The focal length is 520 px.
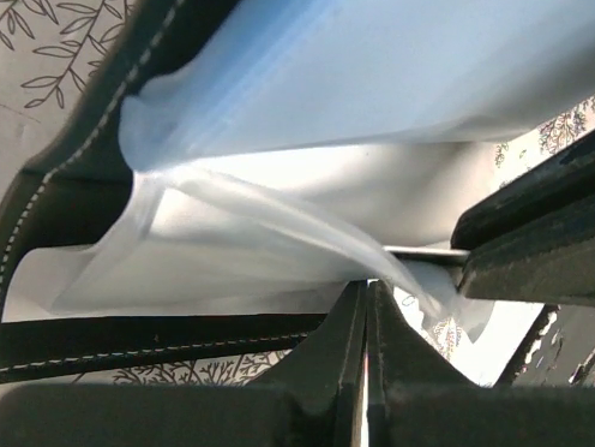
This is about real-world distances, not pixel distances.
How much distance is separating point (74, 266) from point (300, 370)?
5.9 cm

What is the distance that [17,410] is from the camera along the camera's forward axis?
0.115 ft

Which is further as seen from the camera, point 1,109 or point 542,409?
point 1,109

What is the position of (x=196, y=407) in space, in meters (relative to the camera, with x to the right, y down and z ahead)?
(-0.006, 0.012, 0.034)

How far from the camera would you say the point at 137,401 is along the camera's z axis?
1.35 inches

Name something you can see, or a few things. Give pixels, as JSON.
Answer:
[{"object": "stitched black holder", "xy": [58, 192]}]

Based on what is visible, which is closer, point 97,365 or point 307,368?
point 307,368

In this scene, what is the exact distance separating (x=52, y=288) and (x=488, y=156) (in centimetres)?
13.0

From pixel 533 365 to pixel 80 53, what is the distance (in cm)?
19.5

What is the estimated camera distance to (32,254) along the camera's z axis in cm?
11.2

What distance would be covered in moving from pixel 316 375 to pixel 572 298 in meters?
0.06

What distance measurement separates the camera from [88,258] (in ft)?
0.38

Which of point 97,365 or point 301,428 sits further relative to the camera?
point 97,365

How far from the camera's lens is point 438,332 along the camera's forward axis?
0.17 meters

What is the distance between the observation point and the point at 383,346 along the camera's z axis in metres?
0.09

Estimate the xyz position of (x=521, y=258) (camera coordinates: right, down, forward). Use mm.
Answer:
(41, 7, 91)

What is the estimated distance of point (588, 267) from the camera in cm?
8.7

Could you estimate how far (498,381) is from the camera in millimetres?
195
